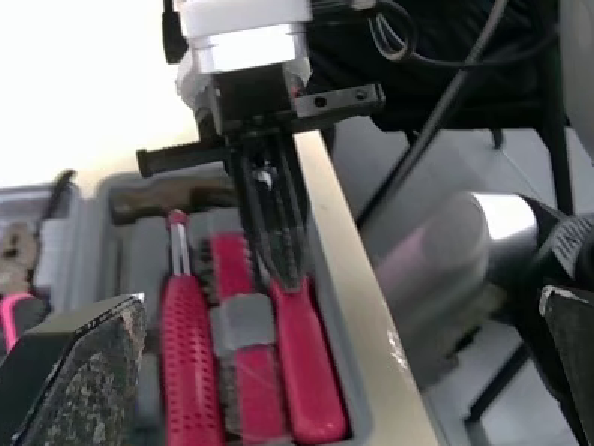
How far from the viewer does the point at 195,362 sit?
0.245 meters

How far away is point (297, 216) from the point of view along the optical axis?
274 mm

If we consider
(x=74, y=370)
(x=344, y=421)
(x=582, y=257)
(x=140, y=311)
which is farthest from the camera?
(x=582, y=257)

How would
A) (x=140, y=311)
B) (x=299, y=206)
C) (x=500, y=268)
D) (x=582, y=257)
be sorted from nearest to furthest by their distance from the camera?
(x=140, y=311), (x=299, y=206), (x=582, y=257), (x=500, y=268)

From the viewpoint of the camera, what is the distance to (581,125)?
25.0 cm

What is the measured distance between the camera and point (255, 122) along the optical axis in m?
0.257

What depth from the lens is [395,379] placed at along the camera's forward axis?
25.6 centimetres

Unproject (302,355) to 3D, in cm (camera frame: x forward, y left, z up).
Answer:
(24.7, -0.3, -5.6)

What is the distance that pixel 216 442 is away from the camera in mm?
219

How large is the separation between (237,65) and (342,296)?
126 millimetres

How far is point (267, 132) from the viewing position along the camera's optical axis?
0.264m

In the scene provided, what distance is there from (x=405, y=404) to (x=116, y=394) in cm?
18.4

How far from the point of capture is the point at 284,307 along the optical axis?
265 mm

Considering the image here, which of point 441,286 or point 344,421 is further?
point 441,286

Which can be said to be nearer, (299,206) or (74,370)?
(74,370)

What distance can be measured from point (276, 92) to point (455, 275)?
223 mm

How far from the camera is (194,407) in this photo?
22.9 centimetres

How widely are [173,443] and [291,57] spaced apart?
0.150m

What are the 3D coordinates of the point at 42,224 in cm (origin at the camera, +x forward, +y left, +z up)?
(31.4, 13.5, -0.1)

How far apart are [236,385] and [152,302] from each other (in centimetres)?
6.2

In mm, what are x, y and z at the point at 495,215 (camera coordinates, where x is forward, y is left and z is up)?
(413, -139, 5)

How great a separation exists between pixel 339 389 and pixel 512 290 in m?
0.214

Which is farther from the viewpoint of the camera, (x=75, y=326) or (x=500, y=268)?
(x=500, y=268)
